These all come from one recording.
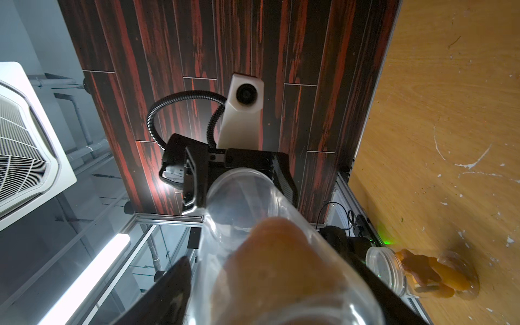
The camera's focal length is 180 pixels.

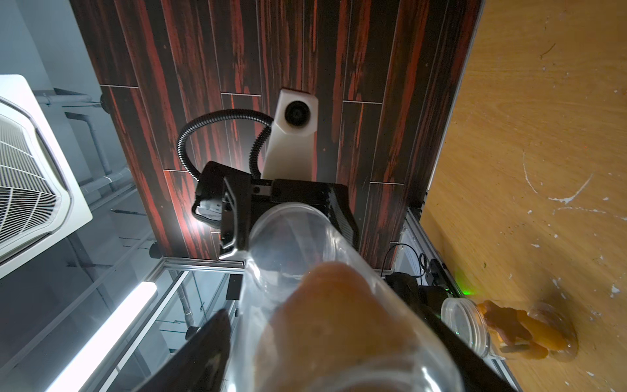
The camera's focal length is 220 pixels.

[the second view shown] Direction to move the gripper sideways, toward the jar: right.
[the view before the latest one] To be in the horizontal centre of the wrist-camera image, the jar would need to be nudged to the left.
